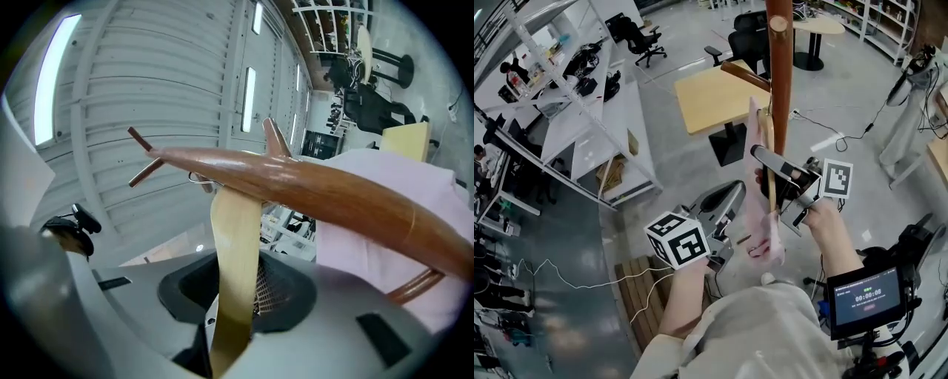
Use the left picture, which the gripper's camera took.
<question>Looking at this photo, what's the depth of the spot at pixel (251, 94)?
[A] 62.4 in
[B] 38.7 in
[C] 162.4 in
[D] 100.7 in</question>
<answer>A</answer>
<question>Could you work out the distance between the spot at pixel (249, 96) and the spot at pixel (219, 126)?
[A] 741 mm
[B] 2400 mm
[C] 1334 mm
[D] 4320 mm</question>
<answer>A</answer>
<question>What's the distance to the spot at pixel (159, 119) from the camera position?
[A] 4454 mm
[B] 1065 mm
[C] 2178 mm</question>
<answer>B</answer>
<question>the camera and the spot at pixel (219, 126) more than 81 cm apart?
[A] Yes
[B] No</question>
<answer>A</answer>
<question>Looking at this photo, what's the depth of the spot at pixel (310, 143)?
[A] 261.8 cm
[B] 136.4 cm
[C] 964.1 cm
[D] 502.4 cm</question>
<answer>D</answer>
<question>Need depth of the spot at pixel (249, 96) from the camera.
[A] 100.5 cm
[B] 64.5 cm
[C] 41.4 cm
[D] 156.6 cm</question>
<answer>D</answer>
